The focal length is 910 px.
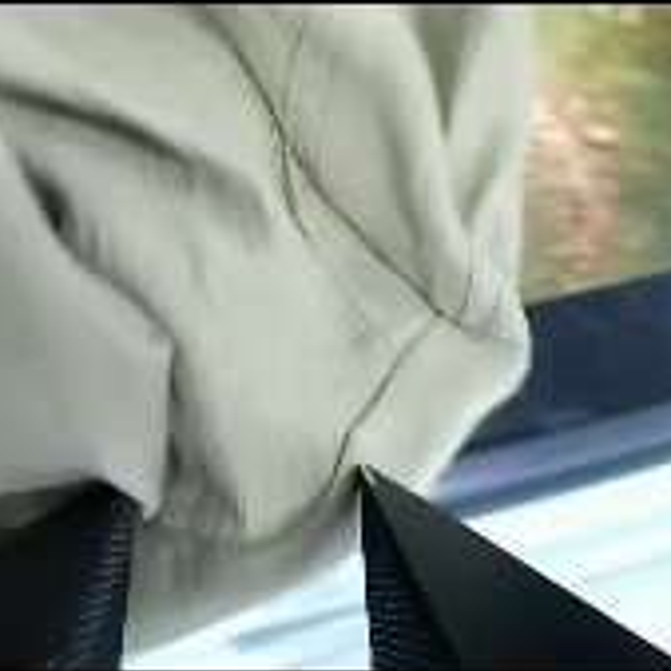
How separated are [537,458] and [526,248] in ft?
0.205

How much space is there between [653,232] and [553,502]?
7.8cm

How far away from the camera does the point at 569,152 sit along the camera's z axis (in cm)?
21.0

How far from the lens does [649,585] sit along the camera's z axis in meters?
0.287

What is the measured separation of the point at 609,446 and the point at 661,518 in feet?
0.122

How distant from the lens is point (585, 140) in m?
0.210

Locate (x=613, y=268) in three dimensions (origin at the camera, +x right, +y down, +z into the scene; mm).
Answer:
(66, -16, 227)

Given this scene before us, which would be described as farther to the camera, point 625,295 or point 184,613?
point 625,295

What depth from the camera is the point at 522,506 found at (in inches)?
9.98

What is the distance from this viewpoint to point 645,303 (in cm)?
23.6

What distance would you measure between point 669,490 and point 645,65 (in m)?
0.124

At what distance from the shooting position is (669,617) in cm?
29.7

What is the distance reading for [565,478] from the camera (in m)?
0.255

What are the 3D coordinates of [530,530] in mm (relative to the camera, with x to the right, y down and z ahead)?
(54, 55, 259)

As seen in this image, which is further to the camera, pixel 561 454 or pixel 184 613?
pixel 561 454

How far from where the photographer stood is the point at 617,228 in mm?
222

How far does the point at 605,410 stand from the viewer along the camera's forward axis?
0.815ft

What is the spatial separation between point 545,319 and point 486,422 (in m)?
0.030

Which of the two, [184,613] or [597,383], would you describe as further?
[597,383]

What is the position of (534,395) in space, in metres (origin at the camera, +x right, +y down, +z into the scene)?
(0.050, 0.015, 0.238)
